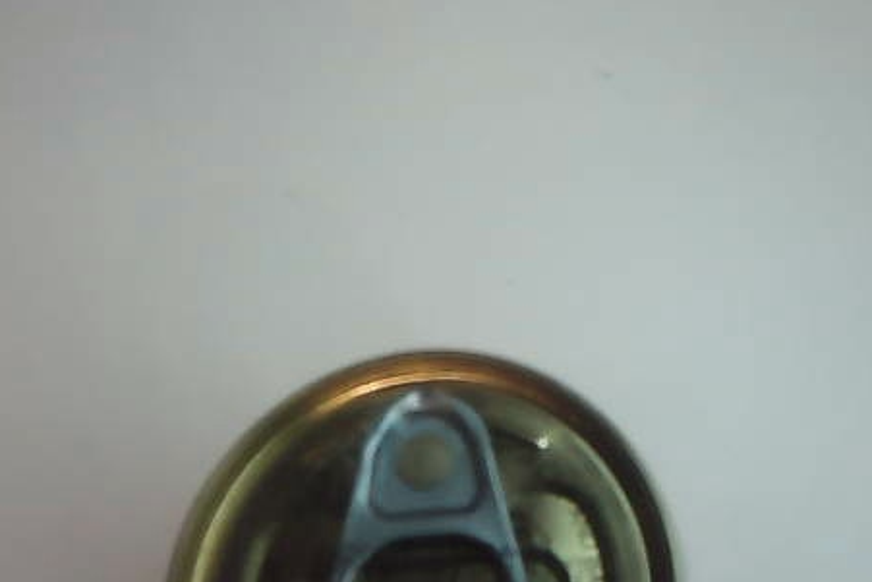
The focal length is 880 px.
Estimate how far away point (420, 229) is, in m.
0.203
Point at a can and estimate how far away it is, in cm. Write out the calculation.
Location: (422, 575)
Edge pixels: (173, 560), (673, 560)
Size in pixels = 673 − 173 = 500 px
True size ≈ 5.4 cm
Distance = focal length × true size / size in pixels = 880 × 5.4 / 500 = 9.5 cm
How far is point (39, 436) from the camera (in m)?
0.180
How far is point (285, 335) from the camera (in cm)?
19.1
